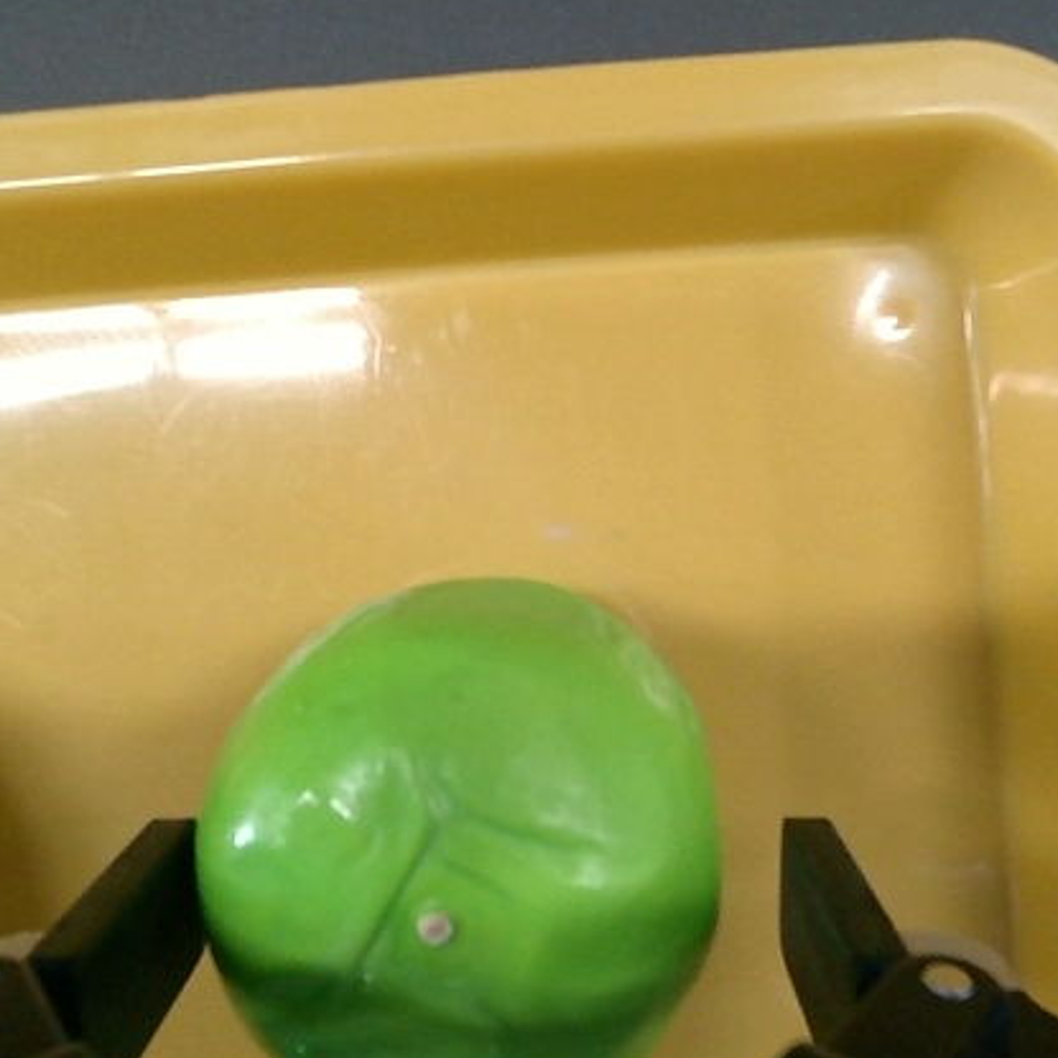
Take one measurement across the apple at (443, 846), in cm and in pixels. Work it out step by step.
Actual span ≈ 6.9 cm
Endpoints: (197, 846), (720, 846)
Apparent span = 720 - 197 = 523 px
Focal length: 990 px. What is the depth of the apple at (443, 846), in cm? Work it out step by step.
Depth = focal length * actual span / apparent span = 990 * 6.9 / 523 = 13.1 cm
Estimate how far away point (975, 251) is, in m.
0.177
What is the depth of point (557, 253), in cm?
18.4
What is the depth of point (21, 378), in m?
0.188
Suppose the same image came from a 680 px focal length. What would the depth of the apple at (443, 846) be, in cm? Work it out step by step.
Depth = focal length * actual span / apparent span = 680 * 6.9 / 523 = 9.0 cm
